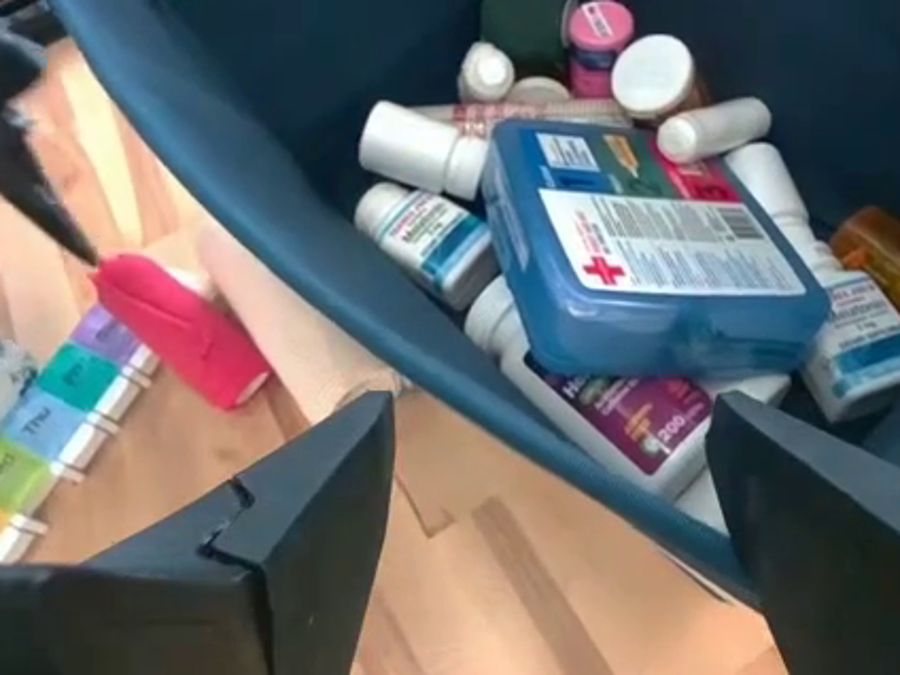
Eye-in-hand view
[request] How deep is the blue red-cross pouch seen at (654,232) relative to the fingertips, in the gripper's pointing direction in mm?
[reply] Around 214 mm forward.
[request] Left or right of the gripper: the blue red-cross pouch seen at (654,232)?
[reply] Right for the blue red-cross pouch seen at (654,232).
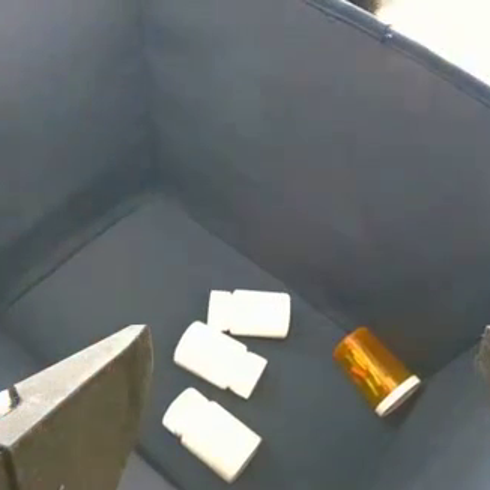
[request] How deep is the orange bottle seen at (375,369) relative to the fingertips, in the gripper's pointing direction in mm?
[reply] Around 264 mm forward.
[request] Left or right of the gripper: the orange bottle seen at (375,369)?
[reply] Right for the orange bottle seen at (375,369).
